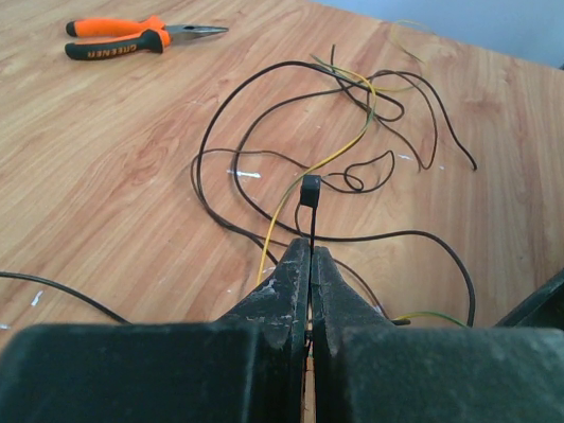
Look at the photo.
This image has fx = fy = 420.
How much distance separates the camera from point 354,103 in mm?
approx. 409 millimeters

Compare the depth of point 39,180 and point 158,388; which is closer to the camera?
point 158,388

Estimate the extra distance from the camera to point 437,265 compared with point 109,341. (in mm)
approx. 244 millimeters

